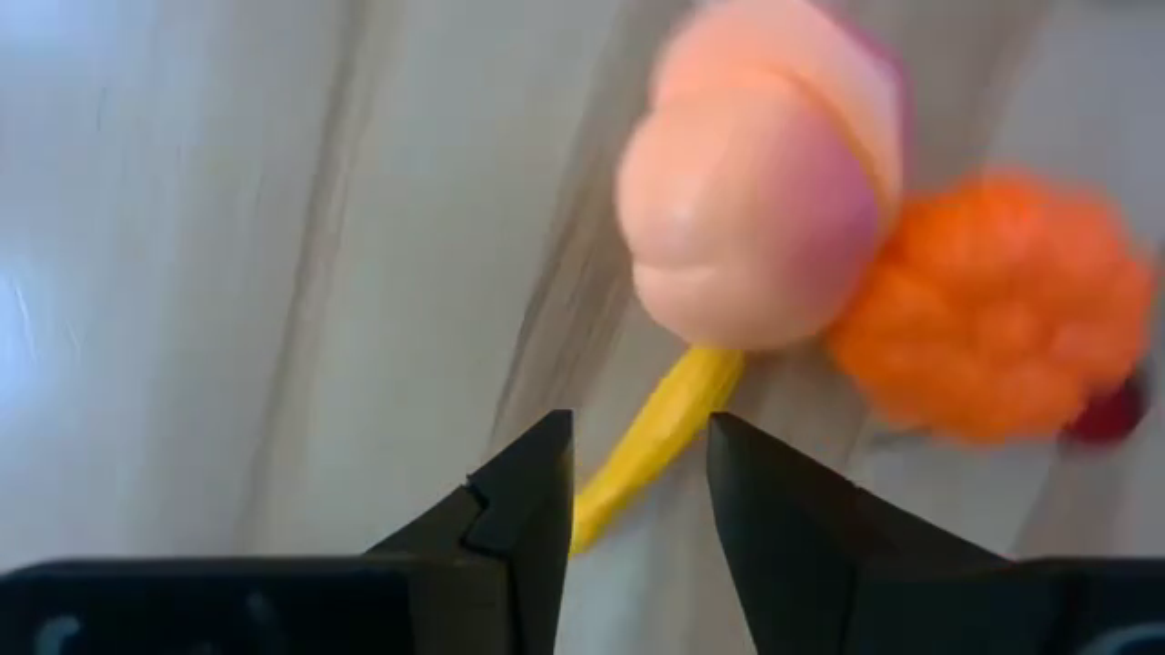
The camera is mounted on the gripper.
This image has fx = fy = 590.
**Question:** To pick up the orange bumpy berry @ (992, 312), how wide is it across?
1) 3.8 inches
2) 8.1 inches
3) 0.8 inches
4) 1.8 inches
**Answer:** 4

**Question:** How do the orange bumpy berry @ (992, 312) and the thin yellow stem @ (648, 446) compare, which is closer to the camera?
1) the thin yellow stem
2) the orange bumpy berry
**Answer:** 2

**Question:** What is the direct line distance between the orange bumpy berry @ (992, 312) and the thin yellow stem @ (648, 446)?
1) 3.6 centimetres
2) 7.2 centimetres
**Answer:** 2

